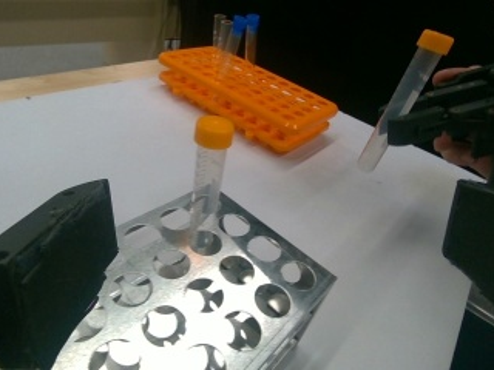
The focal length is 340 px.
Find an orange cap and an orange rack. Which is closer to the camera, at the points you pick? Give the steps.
Orange cap: pixel (215, 128), depth ~ 17.4 cm
Orange rack: pixel (281, 114), depth ~ 40.0 cm
Comparison: 17.4 < 40.0
Closer: orange cap
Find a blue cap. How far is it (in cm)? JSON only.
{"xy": [240, 22], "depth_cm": 39.4}
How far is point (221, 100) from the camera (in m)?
0.45
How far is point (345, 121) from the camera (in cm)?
54.1
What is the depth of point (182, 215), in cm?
20.2
